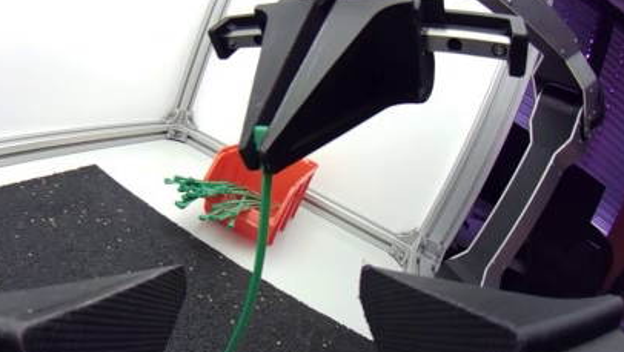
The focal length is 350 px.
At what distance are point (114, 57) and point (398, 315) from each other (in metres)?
0.761

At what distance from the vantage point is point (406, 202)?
79.6cm

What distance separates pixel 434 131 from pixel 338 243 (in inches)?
12.89

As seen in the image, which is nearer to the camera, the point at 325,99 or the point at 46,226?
the point at 325,99

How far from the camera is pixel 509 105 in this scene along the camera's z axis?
652mm

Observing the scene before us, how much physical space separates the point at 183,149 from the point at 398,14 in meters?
0.812

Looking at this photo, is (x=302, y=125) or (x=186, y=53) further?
(x=186, y=53)

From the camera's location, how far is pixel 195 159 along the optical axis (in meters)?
0.829

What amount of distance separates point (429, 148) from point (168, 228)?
0.571 metres

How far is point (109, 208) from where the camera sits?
465 mm

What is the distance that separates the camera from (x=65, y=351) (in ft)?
0.142

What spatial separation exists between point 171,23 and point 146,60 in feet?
0.361

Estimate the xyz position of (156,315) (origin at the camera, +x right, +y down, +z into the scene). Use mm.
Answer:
(-43, 39, 84)

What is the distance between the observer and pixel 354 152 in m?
0.815

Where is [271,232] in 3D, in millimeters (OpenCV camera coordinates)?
(-66, 94, 565)

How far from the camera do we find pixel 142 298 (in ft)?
0.250

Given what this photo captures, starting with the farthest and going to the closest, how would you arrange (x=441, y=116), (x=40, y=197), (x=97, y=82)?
(x=441, y=116), (x=97, y=82), (x=40, y=197)

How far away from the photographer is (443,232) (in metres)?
0.746

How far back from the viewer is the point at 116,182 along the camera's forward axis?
1.765 feet

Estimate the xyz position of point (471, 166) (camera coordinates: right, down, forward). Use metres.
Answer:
(0.346, -0.021, 0.701)

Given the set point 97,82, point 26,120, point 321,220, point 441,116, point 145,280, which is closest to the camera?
point 145,280

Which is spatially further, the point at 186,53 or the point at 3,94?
the point at 186,53
